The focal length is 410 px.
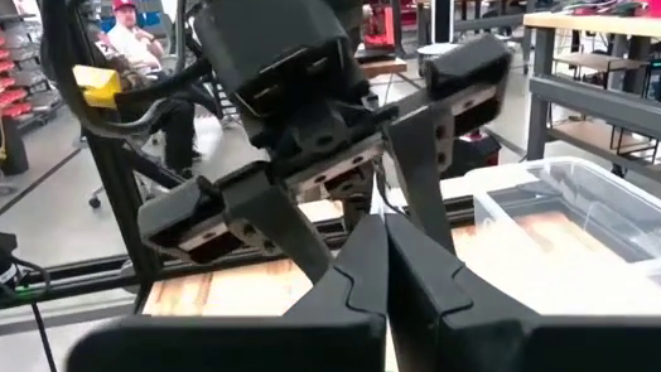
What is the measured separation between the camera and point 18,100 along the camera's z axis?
4.199m

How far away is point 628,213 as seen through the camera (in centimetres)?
52.9

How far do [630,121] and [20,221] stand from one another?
3824mm

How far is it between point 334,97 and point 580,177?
572mm

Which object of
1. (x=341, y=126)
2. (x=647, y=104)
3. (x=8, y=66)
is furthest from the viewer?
(x=8, y=66)

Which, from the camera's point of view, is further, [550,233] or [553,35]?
[553,35]

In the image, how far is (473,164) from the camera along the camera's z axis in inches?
87.39

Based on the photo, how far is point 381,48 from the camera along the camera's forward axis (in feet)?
7.899

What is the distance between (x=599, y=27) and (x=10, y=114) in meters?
4.835

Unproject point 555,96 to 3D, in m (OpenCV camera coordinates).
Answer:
(1.115, -0.443, 1.974)

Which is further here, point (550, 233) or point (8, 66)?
point (8, 66)

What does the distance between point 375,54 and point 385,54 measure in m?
0.061

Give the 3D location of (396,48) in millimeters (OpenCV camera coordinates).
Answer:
(390, -807, 2369)

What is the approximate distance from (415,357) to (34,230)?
3555mm

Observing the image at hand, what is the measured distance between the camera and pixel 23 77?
14.429 feet

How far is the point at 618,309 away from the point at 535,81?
1.954 metres

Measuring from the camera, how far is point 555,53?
2.016m

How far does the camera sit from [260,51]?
151 millimetres

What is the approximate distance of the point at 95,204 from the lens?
125.37 inches

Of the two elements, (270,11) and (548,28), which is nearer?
(270,11)

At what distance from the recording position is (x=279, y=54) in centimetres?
15.0

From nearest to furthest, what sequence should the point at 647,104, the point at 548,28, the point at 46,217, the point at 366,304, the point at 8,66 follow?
1. the point at 366,304
2. the point at 647,104
3. the point at 548,28
4. the point at 46,217
5. the point at 8,66

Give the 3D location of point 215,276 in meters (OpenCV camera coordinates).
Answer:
(-0.192, 0.151, 0.695)
